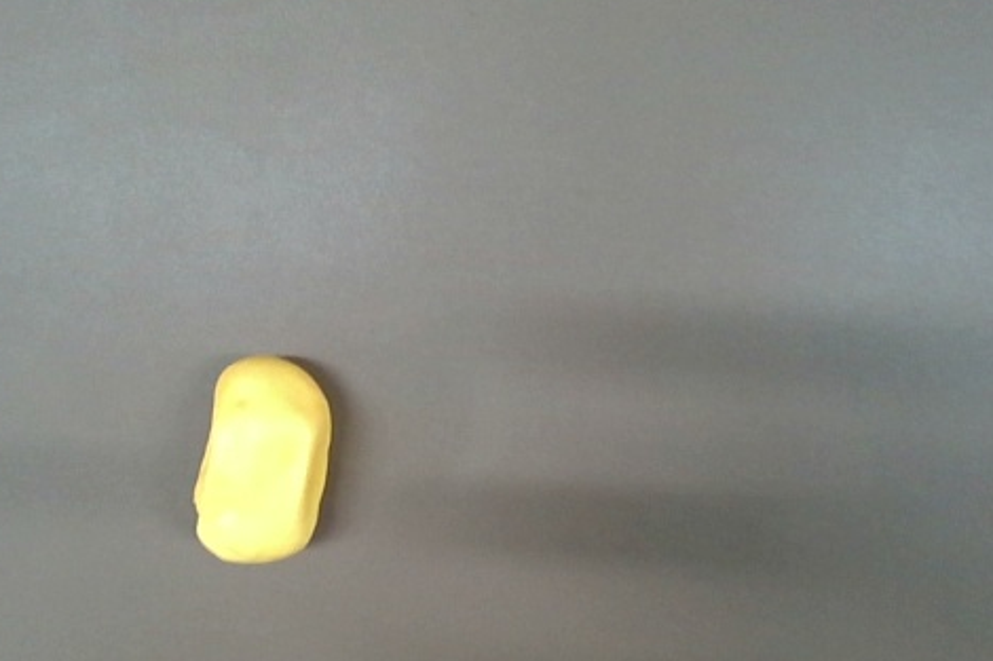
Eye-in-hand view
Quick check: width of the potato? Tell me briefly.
Approximately 5.2 cm.
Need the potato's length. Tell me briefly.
I'd put the potato at 8.9 cm.
